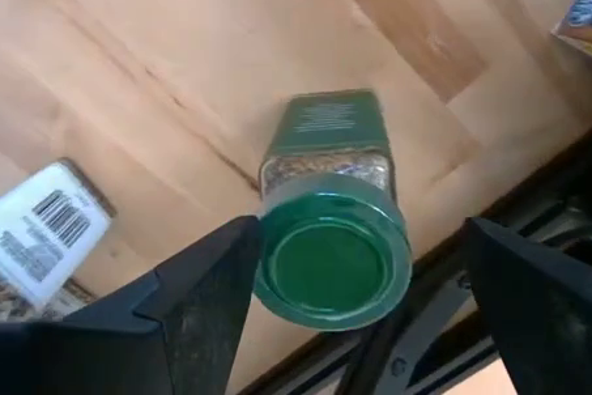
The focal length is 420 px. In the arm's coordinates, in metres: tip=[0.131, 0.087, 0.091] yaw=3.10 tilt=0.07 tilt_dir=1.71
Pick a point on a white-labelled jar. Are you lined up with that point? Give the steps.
White-labelled jar: at (13, 232)
Spot straight below the gripper: (362, 232)
Error right in the image: about -0.130 m
Error up in the image: about -0.032 m
Image right, in the arm's axes = (cos(yaw), sin(yaw)) = (cos(3.10), sin(3.10)) = (-0.999, 0.042)
Image up, in the arm's axes = (-sin(yaw), cos(yaw)) = (-0.042, -0.999)
Move = error right * image right + error up * image up = -0.130 * (-0.999, 0.042) + (-0.032) * (-0.042, -0.999) = (0.131, 0.027) m
Goal = tip + move = (0.131, 0.087) + (0.131, 0.027) = (0.262, 0.114) m
Distance to move = sqrt(0.131^2 + 0.027^2) = 0.134 m
Lined up (within 0.02 m)? 0.134 >= 0.02, so no
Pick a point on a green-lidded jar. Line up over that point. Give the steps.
Green-lidded jar: at (327, 238)
Spot straight below the gripper: (362, 232)
Error right in the image: about -0.009 m
Error up in the image: about 0.000 m
Image right, in the arm's axes = (cos(yaw), sin(yaw)) = (cos(3.10), sin(3.10)) = (-0.999, 0.042)
Image up, in the arm's axes = (-sin(yaw), cos(yaw)) = (-0.042, -0.999)
Move = error right * image right + error up * image up = -0.009 * (-0.999, 0.042) + 0.000 * (-0.042, -0.999) = (0.009, 0.000) m
Goal = tip + move = (0.131, 0.087) + (0.009, 0.000) = (0.140, 0.087) m
Distance to move = sqrt(0.009^2 + 0.000^2) = 0.009 m
Lined up already (within 0.02 m)? 0.009 < 0.02, so yes
